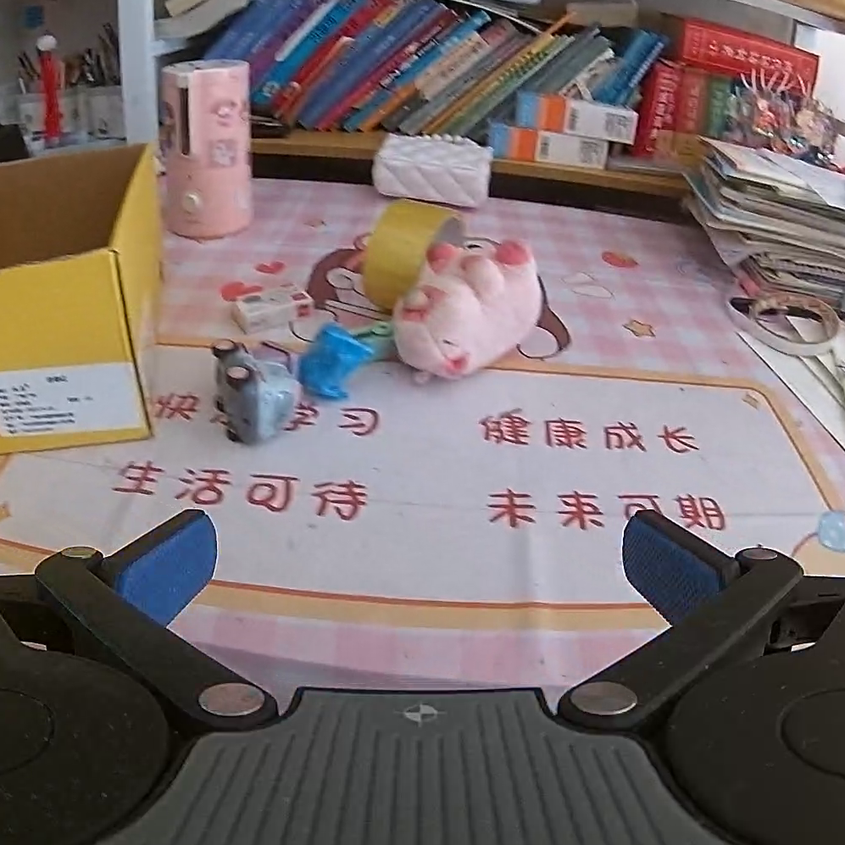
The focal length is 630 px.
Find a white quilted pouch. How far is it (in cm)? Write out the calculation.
Position in the image: (433, 169)
Edges: (374, 159), (490, 177)
Span in pixels = √((490 − 374)² + (177 − 159)²) = 117 px
Actual span ≈ 12.4 cm
Distance = focal length × actual span / span in pixels = 630 × 12.4 / 117 = 66.8 cm
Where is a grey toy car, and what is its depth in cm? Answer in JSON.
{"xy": [255, 391], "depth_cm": 32.1}
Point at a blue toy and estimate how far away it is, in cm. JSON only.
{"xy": [334, 358], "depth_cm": 36.6}
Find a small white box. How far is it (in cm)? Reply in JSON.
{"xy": [272, 307], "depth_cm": 43.6}
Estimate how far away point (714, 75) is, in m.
0.73
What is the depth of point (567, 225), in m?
0.66
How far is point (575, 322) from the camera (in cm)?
48.4
